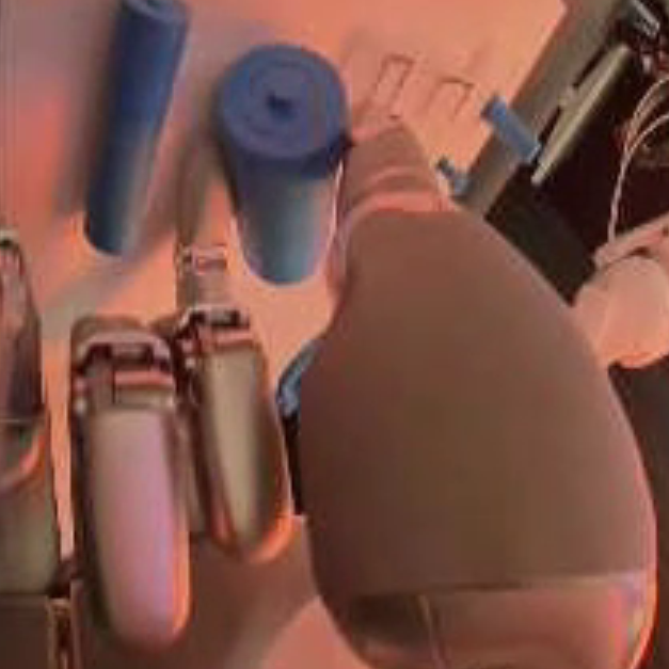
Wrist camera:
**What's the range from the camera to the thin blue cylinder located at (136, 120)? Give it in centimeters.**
7.2 cm

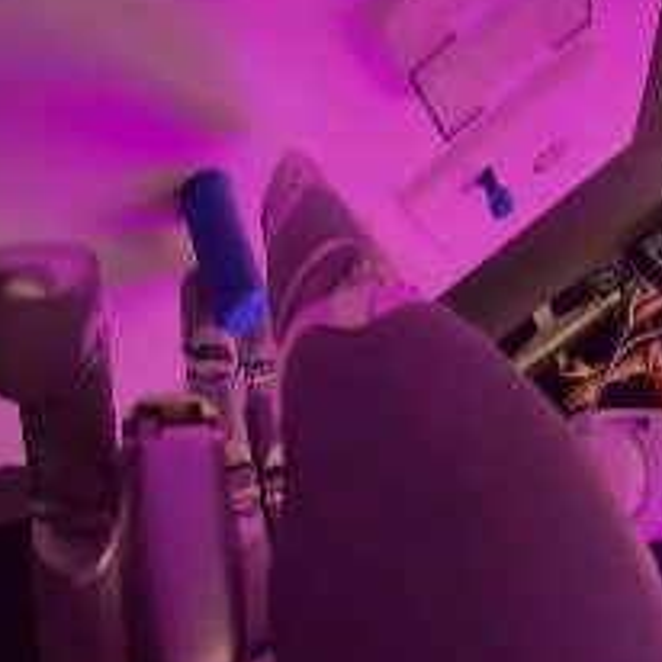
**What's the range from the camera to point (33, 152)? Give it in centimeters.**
9.7 cm

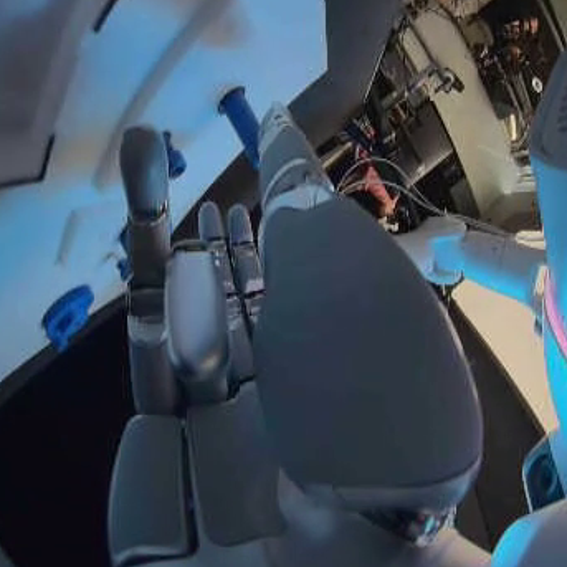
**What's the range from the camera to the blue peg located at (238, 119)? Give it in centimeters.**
11.6 cm

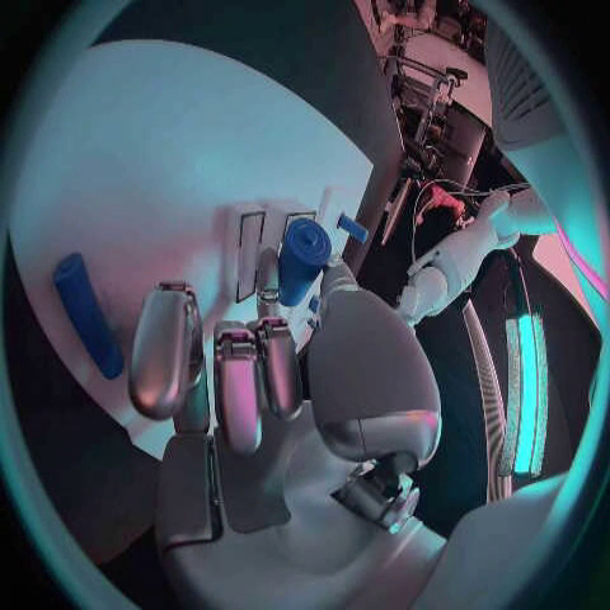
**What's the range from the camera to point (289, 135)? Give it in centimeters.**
9.5 cm

